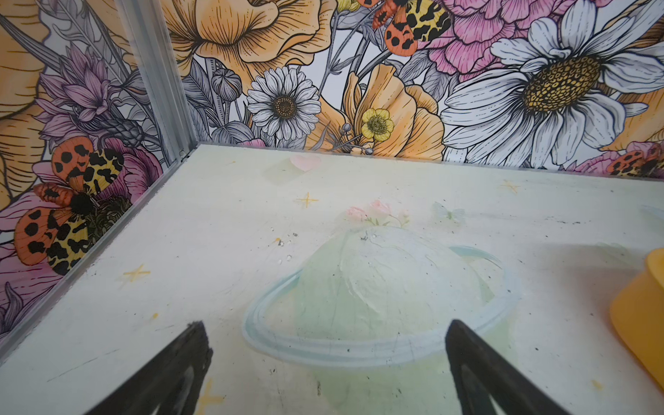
Query: I want the one farther from the camera, the spot at pixel (389, 365) or the spot at pixel (318, 48).
Result: the spot at pixel (318, 48)
Query: Determine whether the spot at pixel (606, 117) is positioned farther from the camera than the spot at pixel (487, 6). (Y/N)
Result: Y
Query: what's the real distance the spot at pixel (606, 117) to the spot at pixel (318, 48)
Use inches.
Result: about 19 in
Query: What's nearer the camera in this picture, the spot at pixel (279, 349) or the spot at pixel (494, 43)?
Result: the spot at pixel (279, 349)
Query: Taking depth into account, what's the distance between the spot at pixel (487, 6) and the spot at pixel (493, 253)? Use inches.
Result: about 12 in
Query: Would you say the spot at pixel (493, 253) lies more than 5 in from where the camera is? (Y/N)
Result: Y
